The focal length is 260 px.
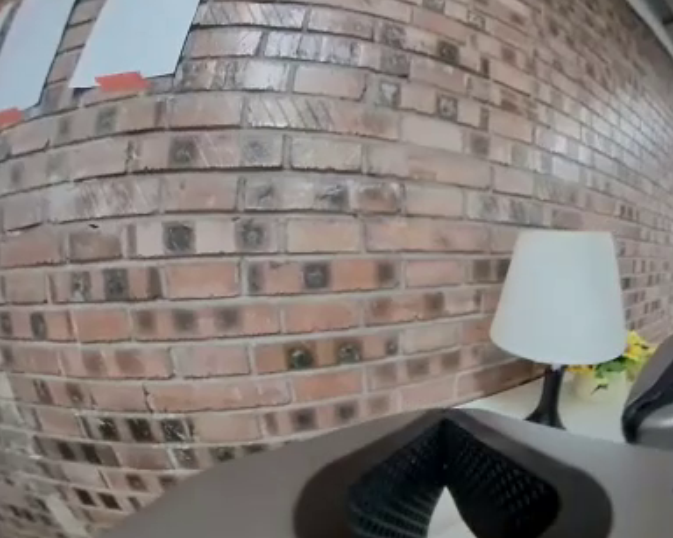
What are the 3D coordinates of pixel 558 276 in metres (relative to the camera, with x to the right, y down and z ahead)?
(0.266, 0.007, 0.246)

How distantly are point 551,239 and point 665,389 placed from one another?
0.842ft

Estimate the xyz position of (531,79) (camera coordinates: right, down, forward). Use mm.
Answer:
(399, -449, 413)

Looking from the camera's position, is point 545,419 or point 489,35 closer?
point 545,419

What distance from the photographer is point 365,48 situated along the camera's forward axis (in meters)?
0.382

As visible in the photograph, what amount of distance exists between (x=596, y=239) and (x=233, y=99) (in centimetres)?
54.6

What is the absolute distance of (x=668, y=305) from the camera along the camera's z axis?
0.586 m

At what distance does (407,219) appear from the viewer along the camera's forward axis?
423 mm

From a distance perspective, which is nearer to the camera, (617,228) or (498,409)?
(498,409)

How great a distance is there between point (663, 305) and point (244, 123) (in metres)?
1.607

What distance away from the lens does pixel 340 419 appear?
0.444 m

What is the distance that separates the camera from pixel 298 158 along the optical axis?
39.7 cm

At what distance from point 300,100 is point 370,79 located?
0.392 ft

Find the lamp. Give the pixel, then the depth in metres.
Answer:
(561, 300), 0.239 metres

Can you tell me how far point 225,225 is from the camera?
397mm

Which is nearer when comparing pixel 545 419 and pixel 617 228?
pixel 545 419

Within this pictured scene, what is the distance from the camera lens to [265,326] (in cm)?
41.6

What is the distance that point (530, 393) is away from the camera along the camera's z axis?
0.446 m
